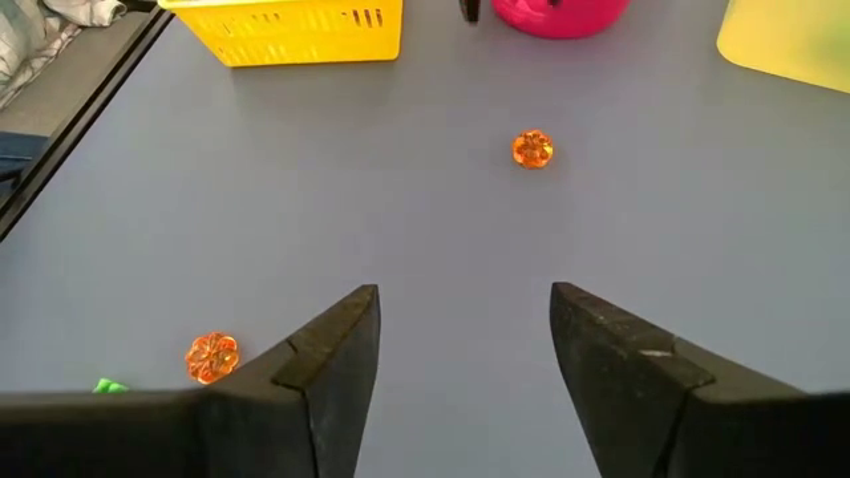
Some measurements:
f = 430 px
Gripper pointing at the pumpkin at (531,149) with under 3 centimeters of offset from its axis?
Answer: no
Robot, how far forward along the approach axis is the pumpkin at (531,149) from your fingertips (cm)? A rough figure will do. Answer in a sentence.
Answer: Ignoring sideways offset, the pumpkin at (531,149) is ahead of the fingertips along the tool axis by 16 centimeters.
